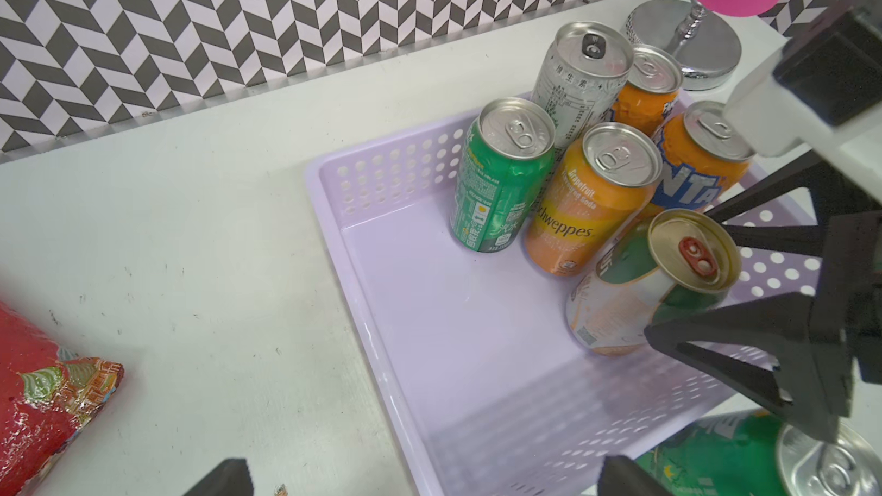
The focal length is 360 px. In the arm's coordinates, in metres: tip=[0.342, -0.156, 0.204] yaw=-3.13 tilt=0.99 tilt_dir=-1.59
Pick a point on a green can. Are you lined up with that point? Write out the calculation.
Green can: at (508, 157)
Where the gripper would land if lowered straight down: (397, 476)
Error right in the picture ~ 0.072 m
Error up in the picture ~ 0.174 m
Picture right, in the arm's axes = (cos(yaw), sin(yaw)) = (cos(-3.13), sin(-3.13)) = (-1.000, -0.012)
Picture up, in the arm's axes = (-sin(yaw), cos(yaw)) = (0.012, -1.000)
Move = error right * picture right + error up * picture up = 0.072 * (-1.000, -0.012) + 0.174 * (0.012, -1.000) = (-0.070, -0.175) m
New position = tip + move = (0.342, -0.156) + (-0.070, -0.175) = (0.272, -0.331) m
Length of the move = sqrt((-0.070)**2 + (-0.175)**2) = 0.188 m
Lined up (within 0.02 m)? 0.188 >= 0.02, so no
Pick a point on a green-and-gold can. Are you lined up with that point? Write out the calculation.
Green-and-gold can: at (667, 272)
Where the gripper would land if lowered straight down: (397, 476)
Error right in the picture ~ 0.154 m
Error up in the picture ~ 0.095 m
Picture right, in the arm's axes = (cos(yaw), sin(yaw)) = (cos(-3.13), sin(-3.13)) = (-1.000, -0.012)
Picture up, in the arm's axes = (-sin(yaw), cos(yaw)) = (0.012, -1.000)
Move = error right * picture right + error up * picture up = 0.154 * (-1.000, -0.012) + 0.095 * (0.012, -1.000) = (-0.153, -0.097) m
New position = tip + move = (0.342, -0.156) + (-0.153, -0.097) = (0.189, -0.253) m
Length of the move = sqrt((-0.153)**2 + (-0.097)**2) = 0.181 m
Lined up (within 0.02 m)? 0.181 >= 0.02, so no
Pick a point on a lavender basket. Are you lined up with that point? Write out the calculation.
Lavender basket: at (511, 410)
Where the gripper would land if lowered straight down: (397, 476)
Error right in the picture ~ 0.088 m
Error up in the picture ~ 0.042 m
Picture right, in the arm's axes = (cos(yaw), sin(yaw)) = (cos(-3.13), sin(-3.13)) = (-1.000, -0.012)
Picture up, in the arm's axes = (-sin(yaw), cos(yaw)) = (0.012, -1.000)
Move = error right * picture right + error up * picture up = 0.088 * (-1.000, -0.012) + 0.042 * (0.012, -1.000) = (-0.087, -0.043) m
New position = tip + move = (0.342, -0.156) + (-0.087, -0.043) = (0.255, -0.199) m
Length of the move = sqrt((-0.087)**2 + (-0.043)**2) = 0.097 m
Lined up (within 0.02 m)? 0.097 >= 0.02, so no
